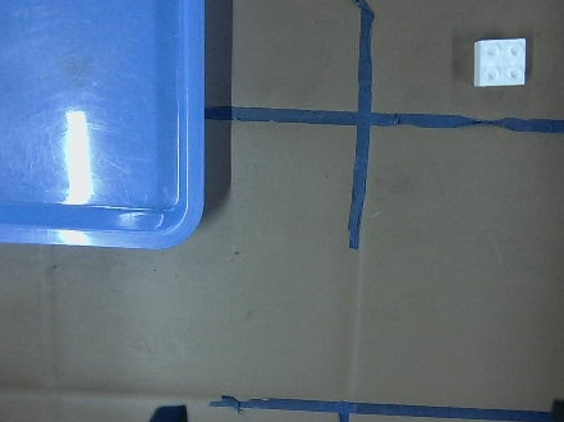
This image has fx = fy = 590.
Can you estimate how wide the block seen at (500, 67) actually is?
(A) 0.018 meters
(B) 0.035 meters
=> (B)
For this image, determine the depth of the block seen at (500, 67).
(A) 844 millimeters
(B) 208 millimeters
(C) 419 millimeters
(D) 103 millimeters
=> (C)
